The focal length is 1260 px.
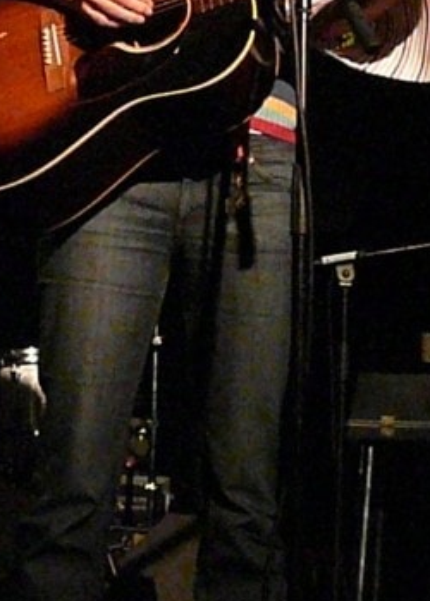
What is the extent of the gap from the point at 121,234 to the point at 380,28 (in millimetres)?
618

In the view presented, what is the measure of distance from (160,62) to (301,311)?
0.56 metres

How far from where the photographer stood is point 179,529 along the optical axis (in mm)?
3636

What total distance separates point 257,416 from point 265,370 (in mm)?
77

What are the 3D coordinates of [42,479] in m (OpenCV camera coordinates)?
(-0.28, 0.29, 2.03)

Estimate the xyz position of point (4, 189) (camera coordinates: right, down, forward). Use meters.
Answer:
(-0.34, -0.18, 2.04)

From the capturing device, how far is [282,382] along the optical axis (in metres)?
2.12

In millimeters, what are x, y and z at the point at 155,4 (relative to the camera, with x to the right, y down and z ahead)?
(-99, -494, 2066)

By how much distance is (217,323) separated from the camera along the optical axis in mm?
2093

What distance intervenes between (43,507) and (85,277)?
0.37 m

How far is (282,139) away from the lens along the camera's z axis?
2.16 m

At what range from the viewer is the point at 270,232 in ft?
6.89

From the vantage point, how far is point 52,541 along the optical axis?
6.45 ft

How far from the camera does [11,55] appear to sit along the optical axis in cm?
214

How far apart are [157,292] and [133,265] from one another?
0.07 metres

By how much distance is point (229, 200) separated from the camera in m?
2.09

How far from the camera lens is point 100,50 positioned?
2.09 metres

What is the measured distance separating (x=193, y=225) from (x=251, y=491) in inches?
17.6
